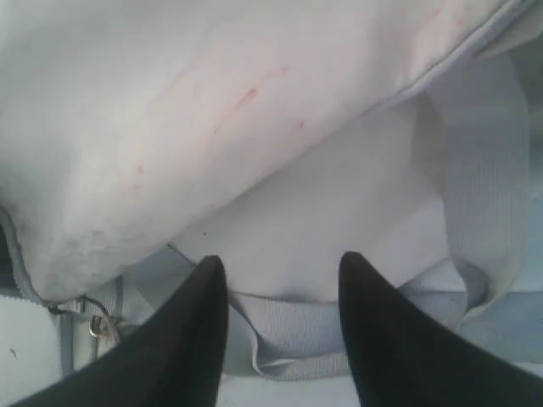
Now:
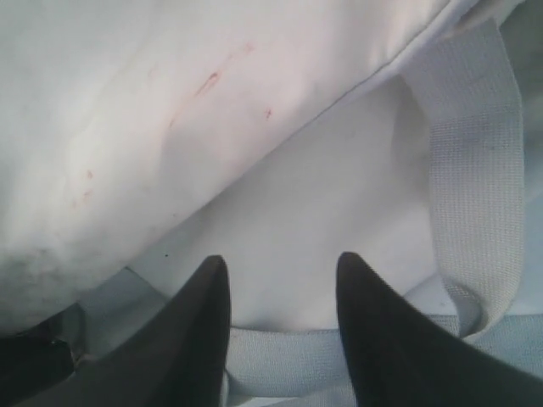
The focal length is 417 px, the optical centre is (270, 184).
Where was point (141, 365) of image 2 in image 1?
on the gripper
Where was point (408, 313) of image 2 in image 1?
on the gripper
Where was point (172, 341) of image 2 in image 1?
on the gripper
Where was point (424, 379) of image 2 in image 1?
on the gripper
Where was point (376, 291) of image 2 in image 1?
on the gripper
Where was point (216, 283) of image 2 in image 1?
on the gripper
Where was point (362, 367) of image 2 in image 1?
on the gripper
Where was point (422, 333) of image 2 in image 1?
on the gripper
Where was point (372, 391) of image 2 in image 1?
on the gripper
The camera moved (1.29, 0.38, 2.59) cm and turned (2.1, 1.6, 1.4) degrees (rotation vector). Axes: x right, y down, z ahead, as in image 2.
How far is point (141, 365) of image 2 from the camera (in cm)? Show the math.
Match in image 1: it moves with the camera, so can't triangulate
Depth: about 7.0 cm
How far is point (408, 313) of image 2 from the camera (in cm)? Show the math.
Match in image 1: it moves with the camera, so can't triangulate
Depth: about 8.5 cm
